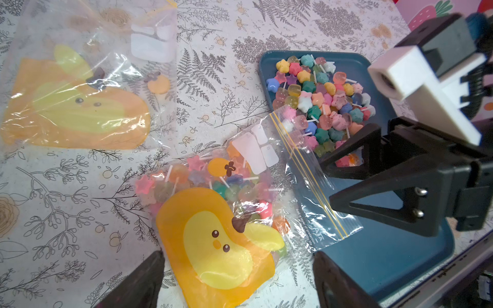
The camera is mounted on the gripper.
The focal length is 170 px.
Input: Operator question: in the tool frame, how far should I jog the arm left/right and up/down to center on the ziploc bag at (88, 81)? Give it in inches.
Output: left by 7.5 in and up by 2.8 in
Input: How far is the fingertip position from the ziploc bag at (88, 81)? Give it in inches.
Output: 10.4 in
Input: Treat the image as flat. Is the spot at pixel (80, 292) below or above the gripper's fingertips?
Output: below
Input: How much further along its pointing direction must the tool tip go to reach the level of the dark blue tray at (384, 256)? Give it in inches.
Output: 4.0 in
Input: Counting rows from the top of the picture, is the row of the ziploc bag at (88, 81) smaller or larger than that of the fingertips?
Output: smaller
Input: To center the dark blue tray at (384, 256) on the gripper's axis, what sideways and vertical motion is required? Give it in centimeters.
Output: right by 21.1 cm and down by 14.4 cm
